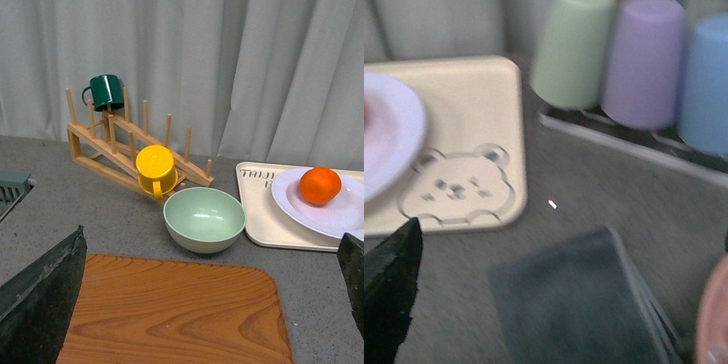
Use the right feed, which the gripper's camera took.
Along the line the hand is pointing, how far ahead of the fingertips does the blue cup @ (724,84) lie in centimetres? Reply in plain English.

I'd say 23.1 cm.

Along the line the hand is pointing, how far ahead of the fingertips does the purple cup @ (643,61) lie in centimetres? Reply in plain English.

I'd say 26.4 cm.

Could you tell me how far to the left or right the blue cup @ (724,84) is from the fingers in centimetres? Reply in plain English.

That's 14.8 cm to the right.

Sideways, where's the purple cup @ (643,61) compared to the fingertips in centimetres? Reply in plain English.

Maybe 8.8 cm to the right.

